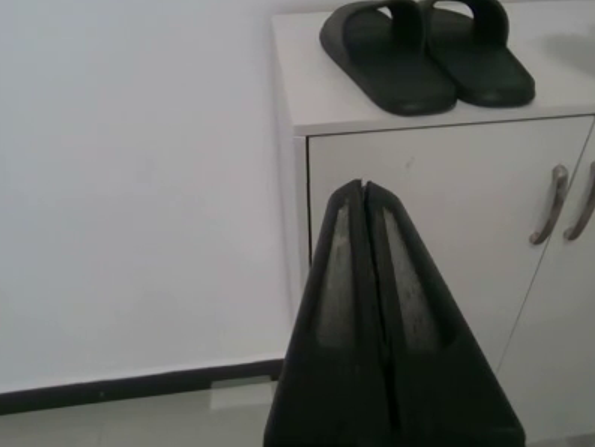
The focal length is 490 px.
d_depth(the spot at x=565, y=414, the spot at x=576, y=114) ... 39.9 cm
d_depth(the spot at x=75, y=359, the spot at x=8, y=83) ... 36.9 cm
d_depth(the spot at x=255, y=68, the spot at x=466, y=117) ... 26.6 cm
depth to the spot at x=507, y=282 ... 57.1 cm
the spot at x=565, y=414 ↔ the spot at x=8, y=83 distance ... 100.6 cm
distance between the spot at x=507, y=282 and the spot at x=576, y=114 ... 22.1 cm
